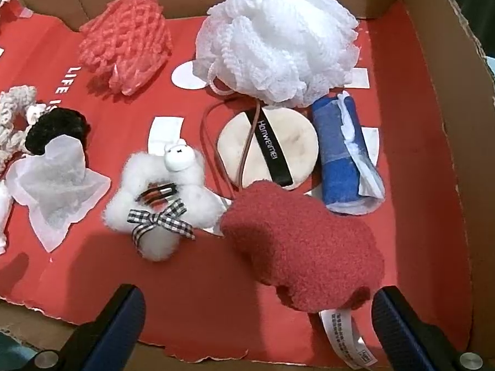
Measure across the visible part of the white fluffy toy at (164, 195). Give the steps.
Actual size ≈ 5.5 cm
Edges: (115, 230), (204, 168)
Size in pixels = √((204 − 115)² + (230 − 168)²) = 108 px
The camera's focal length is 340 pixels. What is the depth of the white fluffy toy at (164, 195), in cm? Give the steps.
Depth = focal length × actual size / size in pixels = 340 × 5.5 / 108 = 17.3 cm
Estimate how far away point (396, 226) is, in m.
0.159
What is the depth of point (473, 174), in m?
0.120
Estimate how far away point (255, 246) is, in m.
0.139
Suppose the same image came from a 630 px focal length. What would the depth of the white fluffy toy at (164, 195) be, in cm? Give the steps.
Depth = focal length × actual size / size in pixels = 630 × 5.5 / 108 = 32.1 cm
